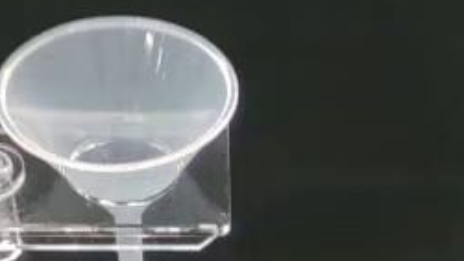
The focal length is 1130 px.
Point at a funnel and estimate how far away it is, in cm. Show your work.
Position in the image: (115, 99)
Edges: (65, 179), (225, 59)
Span in pixels = √((225 − 65)² + (179 − 59)²) = 200 px
Actual span ≈ 7.6 cm
Depth = focal length × actual span ÷ span in pixels = 1130 × 7.6 ÷ 200 = 42.9 cm
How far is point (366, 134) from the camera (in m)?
0.778
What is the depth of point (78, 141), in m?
0.443
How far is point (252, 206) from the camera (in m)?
0.717
